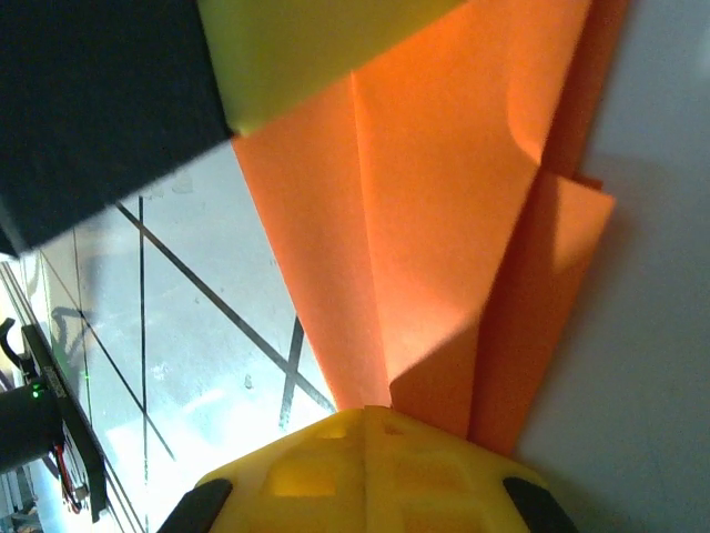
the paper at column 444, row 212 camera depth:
7 cm.
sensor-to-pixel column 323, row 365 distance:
10 cm.
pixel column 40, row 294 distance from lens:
37 cm.
